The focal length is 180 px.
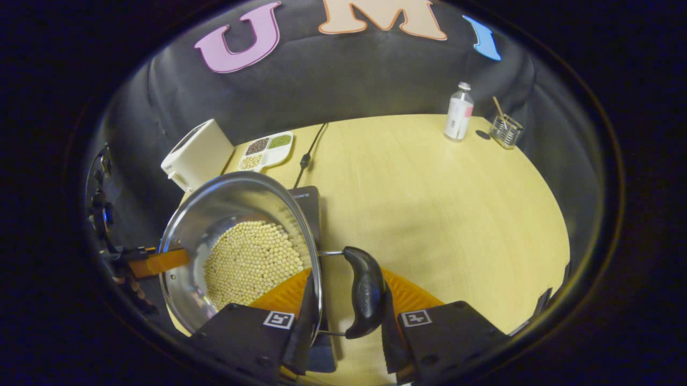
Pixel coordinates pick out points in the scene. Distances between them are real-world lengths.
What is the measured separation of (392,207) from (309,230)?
0.205m

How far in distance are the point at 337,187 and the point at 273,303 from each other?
0.283m

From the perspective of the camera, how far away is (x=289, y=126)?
1.662 ft

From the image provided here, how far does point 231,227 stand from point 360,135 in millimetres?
395

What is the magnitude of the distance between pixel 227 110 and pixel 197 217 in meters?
0.403

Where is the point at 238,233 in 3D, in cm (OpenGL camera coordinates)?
(-16.2, -6.3, -22.3)

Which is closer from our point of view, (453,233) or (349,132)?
(453,233)

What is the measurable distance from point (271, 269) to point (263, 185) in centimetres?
11.7

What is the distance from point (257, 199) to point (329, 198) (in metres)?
0.159

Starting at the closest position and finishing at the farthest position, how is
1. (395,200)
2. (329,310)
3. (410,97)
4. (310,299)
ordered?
1. (310,299)
2. (329,310)
3. (395,200)
4. (410,97)

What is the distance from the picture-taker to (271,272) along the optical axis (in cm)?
18.0

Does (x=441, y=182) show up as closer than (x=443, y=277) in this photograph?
No

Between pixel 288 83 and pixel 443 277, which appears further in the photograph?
pixel 288 83

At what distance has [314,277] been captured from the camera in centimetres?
10.8

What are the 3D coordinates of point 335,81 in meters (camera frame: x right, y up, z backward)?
(-0.024, 0.366, -0.378)

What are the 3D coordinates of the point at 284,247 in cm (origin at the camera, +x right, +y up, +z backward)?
(-7.4, -7.1, -19.8)

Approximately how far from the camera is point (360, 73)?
1.169ft

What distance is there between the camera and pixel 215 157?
0.391 m

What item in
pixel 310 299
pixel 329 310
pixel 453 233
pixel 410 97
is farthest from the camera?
pixel 410 97

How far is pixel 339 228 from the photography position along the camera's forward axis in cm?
28.8

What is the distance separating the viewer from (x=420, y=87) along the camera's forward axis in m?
0.388

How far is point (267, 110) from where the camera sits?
0.435 metres

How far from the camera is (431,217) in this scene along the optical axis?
0.890 feet
